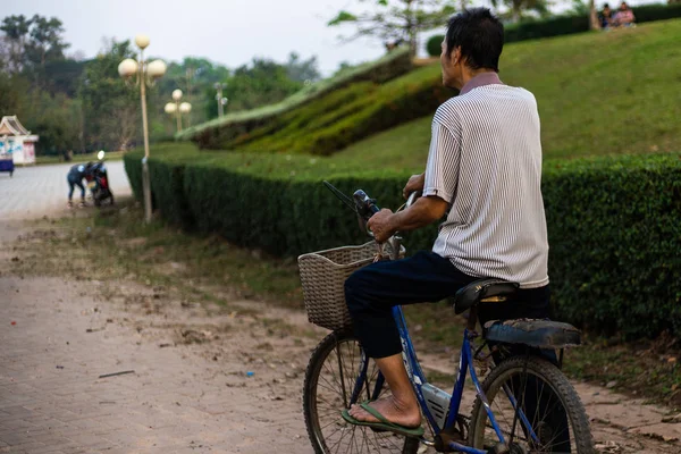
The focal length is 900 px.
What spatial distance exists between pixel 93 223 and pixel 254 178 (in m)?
7.21

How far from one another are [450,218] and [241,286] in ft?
27.1

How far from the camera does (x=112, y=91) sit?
18297 mm

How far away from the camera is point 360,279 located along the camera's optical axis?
3.65 meters

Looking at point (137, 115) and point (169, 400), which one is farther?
point (137, 115)

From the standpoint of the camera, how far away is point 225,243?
1464cm

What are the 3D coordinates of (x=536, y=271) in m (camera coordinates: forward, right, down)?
(3.44, 0.74, 0.17)

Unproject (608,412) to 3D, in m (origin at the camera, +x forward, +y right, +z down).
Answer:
(5.69, 1.69, 1.17)

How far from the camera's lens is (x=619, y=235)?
266 inches

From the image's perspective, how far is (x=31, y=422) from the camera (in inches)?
212

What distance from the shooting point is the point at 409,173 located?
31.8 feet

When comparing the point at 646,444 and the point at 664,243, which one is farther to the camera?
the point at 664,243

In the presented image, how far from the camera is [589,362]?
6.88 m

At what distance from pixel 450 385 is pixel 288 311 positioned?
373cm

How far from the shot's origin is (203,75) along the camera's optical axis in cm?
4800

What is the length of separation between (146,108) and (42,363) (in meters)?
15.0

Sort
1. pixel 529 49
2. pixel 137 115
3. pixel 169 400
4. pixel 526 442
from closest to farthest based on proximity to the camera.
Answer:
pixel 526 442 → pixel 169 400 → pixel 137 115 → pixel 529 49

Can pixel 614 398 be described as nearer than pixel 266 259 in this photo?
Yes

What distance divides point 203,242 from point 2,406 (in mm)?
9394

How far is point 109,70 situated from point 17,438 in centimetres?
1425

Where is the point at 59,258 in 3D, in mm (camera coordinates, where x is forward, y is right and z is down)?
(13664, -4243, 471)

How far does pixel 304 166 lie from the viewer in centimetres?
1330

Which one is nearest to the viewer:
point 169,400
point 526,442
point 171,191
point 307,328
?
point 526,442
